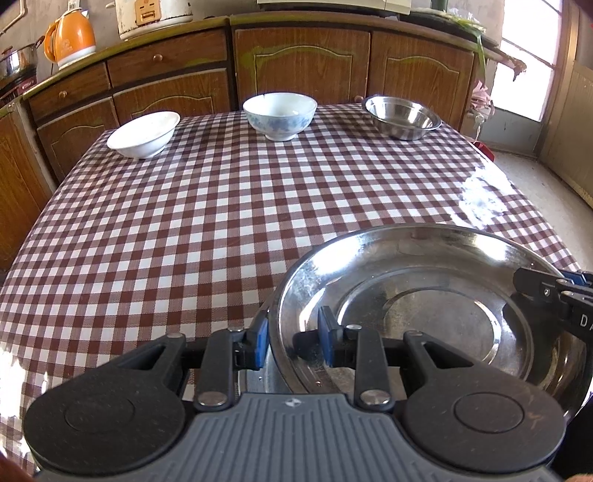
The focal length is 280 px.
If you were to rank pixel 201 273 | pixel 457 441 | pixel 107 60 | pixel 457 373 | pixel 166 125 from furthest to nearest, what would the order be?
pixel 107 60 > pixel 166 125 > pixel 201 273 > pixel 457 373 > pixel 457 441

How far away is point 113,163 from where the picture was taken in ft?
1.442

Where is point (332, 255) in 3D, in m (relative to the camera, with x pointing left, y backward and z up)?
(-0.025, -0.189, -0.002)

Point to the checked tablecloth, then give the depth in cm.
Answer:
(207, 229), 31.7 cm

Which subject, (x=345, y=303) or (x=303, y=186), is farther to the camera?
(x=303, y=186)

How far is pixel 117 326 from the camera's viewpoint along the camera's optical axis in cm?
22.9

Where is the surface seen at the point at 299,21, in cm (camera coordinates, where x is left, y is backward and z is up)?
(-1.1, -53.1, 59.8)

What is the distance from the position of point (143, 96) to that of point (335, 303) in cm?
81.5

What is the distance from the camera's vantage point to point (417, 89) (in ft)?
2.235

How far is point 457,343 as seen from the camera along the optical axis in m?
0.156

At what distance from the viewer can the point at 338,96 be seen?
2.301 ft

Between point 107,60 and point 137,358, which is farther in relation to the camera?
point 107,60

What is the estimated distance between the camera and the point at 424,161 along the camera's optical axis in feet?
1.423

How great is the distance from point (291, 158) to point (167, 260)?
25.0cm

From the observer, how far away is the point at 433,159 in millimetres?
437

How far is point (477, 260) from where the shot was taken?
0.625 ft

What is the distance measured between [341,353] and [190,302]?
0.629ft

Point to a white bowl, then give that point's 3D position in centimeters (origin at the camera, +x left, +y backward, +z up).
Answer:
(143, 133), at (31.0, -46.5, 24.3)

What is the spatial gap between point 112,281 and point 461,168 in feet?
1.862
